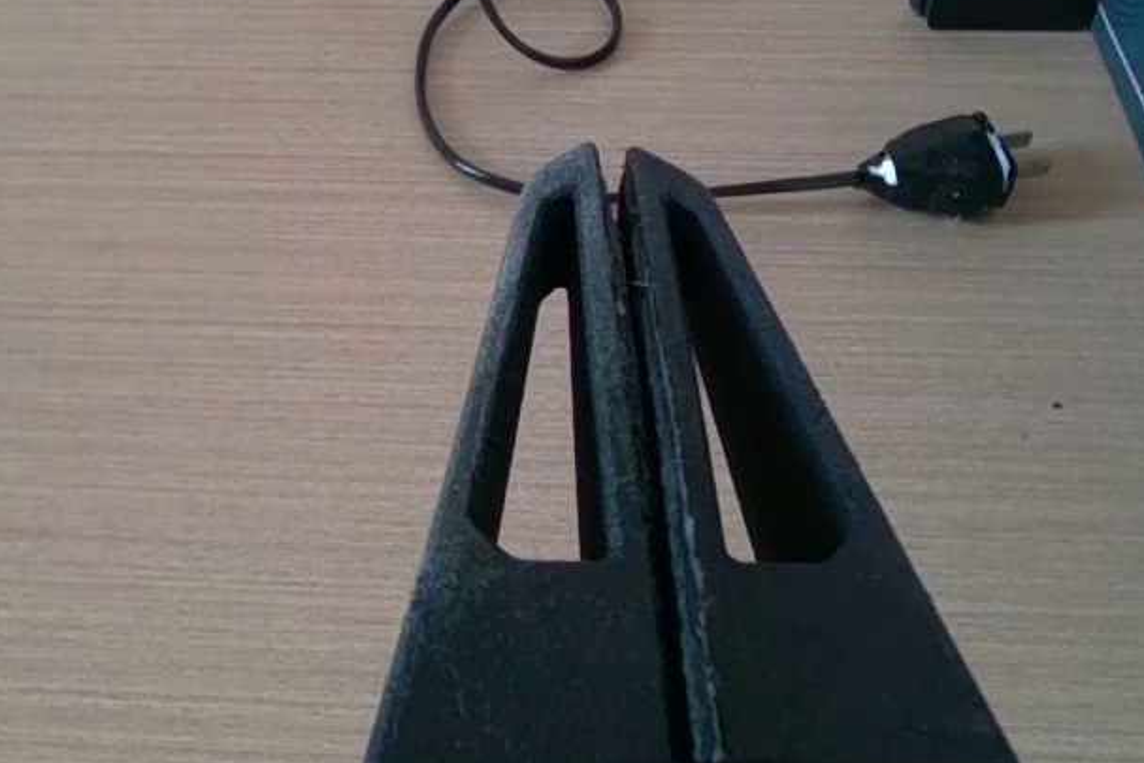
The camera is 265 mm above the tabletop.
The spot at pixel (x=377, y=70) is 0 mm above the tabletop.
